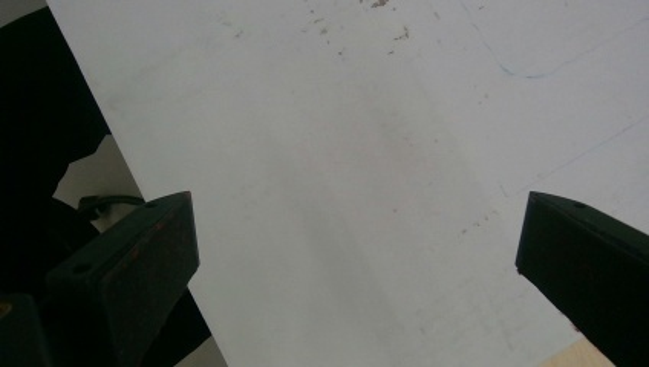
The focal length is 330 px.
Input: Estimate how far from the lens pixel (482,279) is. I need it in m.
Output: 0.257 meters.
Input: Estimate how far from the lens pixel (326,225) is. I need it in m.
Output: 0.255 meters.
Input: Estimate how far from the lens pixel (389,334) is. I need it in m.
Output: 0.251 meters.
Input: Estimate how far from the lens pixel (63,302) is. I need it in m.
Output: 0.054 meters.
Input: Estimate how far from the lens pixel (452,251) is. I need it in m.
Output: 0.258 meters.
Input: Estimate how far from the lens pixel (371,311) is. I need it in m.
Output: 0.251 meters.
